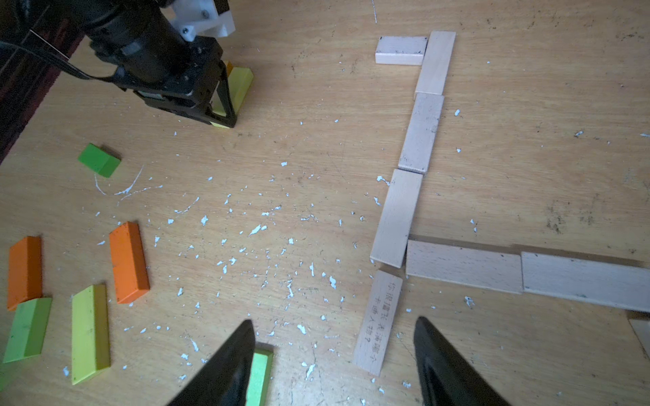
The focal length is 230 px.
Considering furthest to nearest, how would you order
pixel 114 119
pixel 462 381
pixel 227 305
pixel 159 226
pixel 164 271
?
pixel 114 119 > pixel 159 226 > pixel 164 271 > pixel 227 305 > pixel 462 381

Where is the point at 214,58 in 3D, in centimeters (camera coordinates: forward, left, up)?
(23.3, 11.7, 13.6)

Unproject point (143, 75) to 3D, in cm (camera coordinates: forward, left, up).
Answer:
(21.5, 17.6, 11.1)

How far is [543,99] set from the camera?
0.24m

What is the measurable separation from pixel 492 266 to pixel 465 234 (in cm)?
3.4

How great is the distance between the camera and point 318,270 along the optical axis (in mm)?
233

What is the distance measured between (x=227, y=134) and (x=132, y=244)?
0.17 metres

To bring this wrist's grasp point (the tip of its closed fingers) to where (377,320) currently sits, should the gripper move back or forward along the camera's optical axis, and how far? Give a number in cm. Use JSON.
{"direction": "forward", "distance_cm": 10.1}

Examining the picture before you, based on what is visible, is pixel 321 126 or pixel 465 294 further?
pixel 321 126

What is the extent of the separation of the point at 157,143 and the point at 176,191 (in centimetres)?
9.4

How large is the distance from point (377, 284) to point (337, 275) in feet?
0.14

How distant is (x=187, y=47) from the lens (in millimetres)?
227

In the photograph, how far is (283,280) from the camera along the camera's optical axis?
9.30 inches

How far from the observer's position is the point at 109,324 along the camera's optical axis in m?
0.26

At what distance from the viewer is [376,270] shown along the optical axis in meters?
0.22

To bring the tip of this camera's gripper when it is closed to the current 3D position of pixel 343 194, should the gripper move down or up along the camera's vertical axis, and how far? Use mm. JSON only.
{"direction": "up", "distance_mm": 57}

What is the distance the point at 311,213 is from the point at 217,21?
0.707ft

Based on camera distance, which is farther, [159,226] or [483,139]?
[159,226]

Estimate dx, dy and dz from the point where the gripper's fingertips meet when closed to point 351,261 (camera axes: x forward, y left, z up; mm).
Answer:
(134, -22, -6)

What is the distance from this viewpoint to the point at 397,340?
20.0cm

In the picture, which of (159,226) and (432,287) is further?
(159,226)

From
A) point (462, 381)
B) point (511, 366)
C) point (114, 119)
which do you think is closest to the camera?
point (462, 381)

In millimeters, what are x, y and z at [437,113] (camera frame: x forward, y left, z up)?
(248, -118, 88)

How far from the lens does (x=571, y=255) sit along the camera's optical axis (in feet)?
0.63

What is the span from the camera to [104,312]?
0.869 ft

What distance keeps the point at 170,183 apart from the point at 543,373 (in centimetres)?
43.0

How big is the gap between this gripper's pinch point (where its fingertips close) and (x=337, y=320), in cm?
13.2
